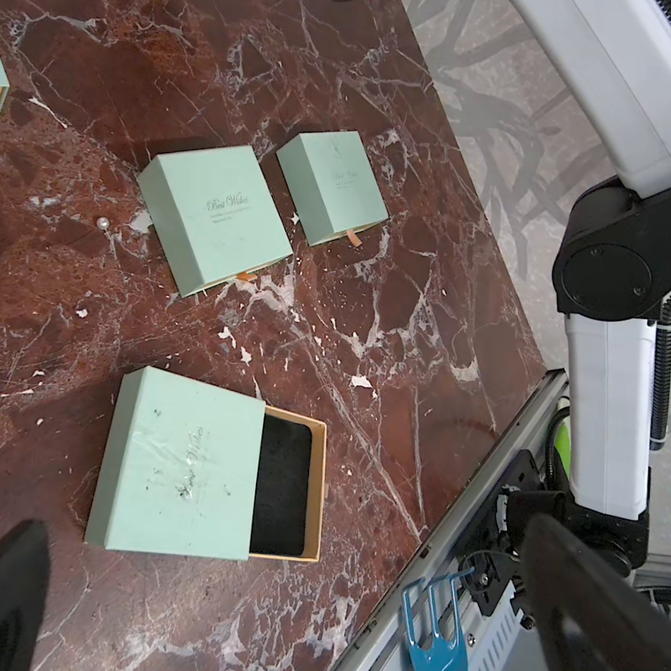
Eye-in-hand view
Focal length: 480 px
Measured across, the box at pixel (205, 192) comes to 94 millimetres.
